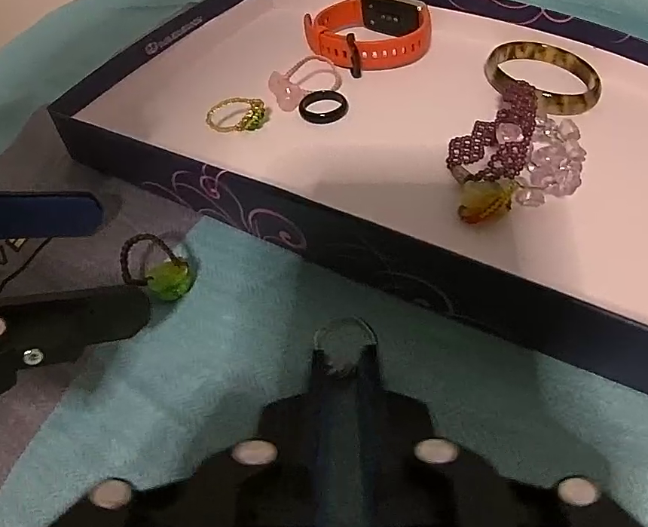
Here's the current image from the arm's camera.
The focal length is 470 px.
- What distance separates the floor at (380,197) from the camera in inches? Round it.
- About 7 inches.
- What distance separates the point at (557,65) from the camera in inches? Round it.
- About 9 inches.
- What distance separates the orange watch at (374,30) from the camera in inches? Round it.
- About 10 inches.
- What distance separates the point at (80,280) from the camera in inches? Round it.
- About 6 inches.
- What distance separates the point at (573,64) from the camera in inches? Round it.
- About 8 inches.
